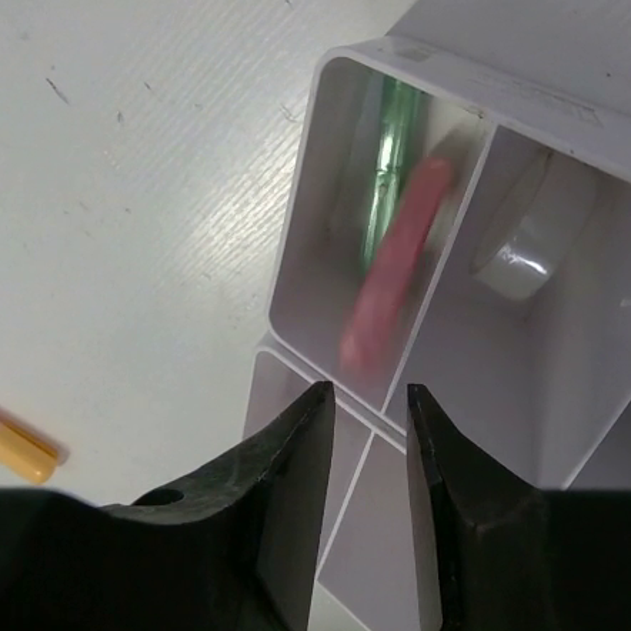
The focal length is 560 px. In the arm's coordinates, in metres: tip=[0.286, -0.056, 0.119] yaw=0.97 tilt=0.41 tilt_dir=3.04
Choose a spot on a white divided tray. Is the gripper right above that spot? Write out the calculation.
White divided tray: pixel (540, 374)
Going straight down, the gripper lands at: (428, 248)
Gap right in the picture ≈ 0.048 m
Gap up in the picture ≈ -0.015 m
Picture right, in the arm's axes = (cos(yaw), sin(yaw)) = (cos(0.97), sin(0.97)) = (0.565, 0.825)
Picture up, in the arm's axes = (-sin(yaw), cos(yaw)) = (-0.825, 0.565)
Move = gap right × picture right + gap up × picture up = 0.048 × (0.565, 0.825) + (-0.015) × (-0.825, 0.565) = (0.039, 0.031) m
Goal = tip + move = (0.286, -0.056) + (0.039, 0.031) = (0.325, -0.025) m
Length of the move = √(0.039² + 0.031²) = 0.050 m
Lined up (within 0.02 m)? 0.050 ≥ 0.02, so no
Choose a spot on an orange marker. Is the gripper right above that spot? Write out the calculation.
Orange marker: pixel (10, 446)
Going straight down, the gripper lands at: (428, 248)
Gap right in the picture ≈ -0.252 m
Gap up in the picture ≈ -0.142 m
Picture right, in the arm's axes = (cos(yaw), sin(yaw)) = (cos(0.97), sin(0.97)) = (0.565, 0.825)
Picture up, in the arm's axes = (-sin(yaw), cos(yaw)) = (-0.825, 0.565)
Move = gap right × picture right + gap up × picture up = -0.252 × (0.565, 0.825) + (-0.142) × (-0.825, 0.565) = (-0.025, -0.288) m
Goal = tip + move = (0.286, -0.056) + (-0.025, -0.288) = (0.261, -0.344) m
Length of the move = √((-0.025)² + (-0.288)²) = 0.289 m
Lined up (within 0.02 m)? 0.289 ≥ 0.02, so no
